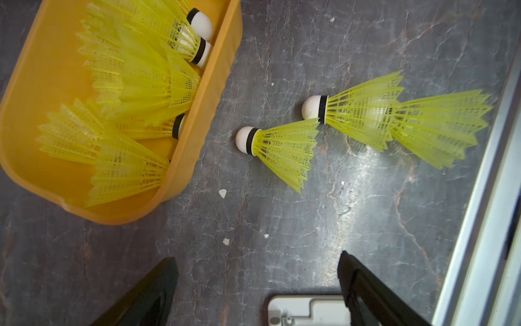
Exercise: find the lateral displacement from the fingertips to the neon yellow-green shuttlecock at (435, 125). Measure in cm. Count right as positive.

14.5

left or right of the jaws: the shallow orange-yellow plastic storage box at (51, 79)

left

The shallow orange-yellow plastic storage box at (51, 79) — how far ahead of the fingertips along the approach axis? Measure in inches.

5.0

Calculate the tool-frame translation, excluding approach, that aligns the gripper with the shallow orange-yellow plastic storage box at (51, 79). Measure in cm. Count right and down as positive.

-19.7, -7.5

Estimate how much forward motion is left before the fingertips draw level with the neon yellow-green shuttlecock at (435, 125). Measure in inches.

3.3

